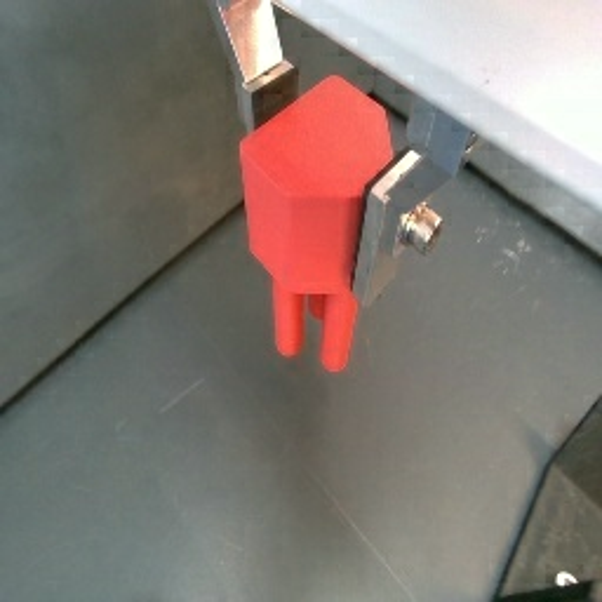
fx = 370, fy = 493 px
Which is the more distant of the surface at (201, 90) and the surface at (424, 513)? The surface at (201, 90).
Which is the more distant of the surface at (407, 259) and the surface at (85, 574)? The surface at (407, 259).
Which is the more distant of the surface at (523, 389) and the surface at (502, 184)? The surface at (502, 184).
